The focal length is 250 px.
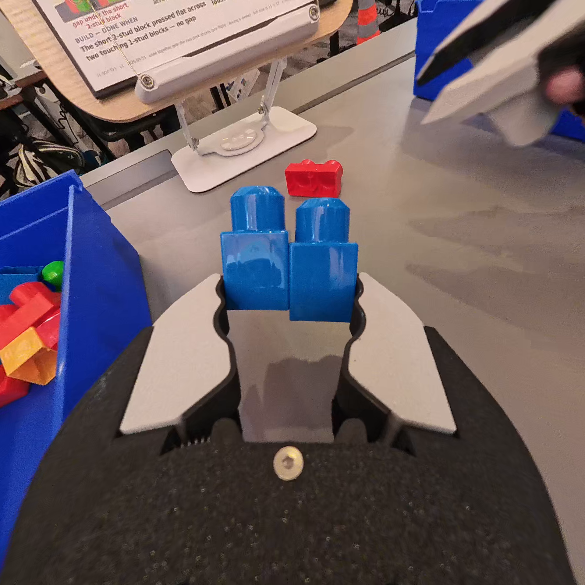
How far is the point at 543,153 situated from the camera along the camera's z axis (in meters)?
0.27

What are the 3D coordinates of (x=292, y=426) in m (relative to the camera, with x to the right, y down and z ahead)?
(0.000, 0.093, 0.171)

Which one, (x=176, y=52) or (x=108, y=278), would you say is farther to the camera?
(x=176, y=52)

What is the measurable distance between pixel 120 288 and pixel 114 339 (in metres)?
0.07

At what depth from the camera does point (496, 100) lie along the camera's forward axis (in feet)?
0.44

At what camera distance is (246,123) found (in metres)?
0.46

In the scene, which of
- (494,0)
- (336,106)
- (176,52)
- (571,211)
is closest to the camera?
(494,0)

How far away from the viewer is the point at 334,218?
112mm

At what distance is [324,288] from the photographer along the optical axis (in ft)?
0.38

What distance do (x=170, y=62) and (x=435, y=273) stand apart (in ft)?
1.05

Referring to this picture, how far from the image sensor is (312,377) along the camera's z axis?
0.612ft

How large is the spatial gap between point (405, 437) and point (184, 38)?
368mm

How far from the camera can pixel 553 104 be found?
0.14 m

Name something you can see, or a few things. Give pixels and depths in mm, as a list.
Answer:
- red two-stud block [313,179]: 283 mm
- blue bin [95,285]: 173 mm
- grey table [474,285]: 200 mm

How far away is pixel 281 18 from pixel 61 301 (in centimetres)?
33.3

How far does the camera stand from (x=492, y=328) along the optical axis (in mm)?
179

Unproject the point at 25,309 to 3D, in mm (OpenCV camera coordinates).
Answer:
(-250, 16, 230)

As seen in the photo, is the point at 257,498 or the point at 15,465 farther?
the point at 15,465
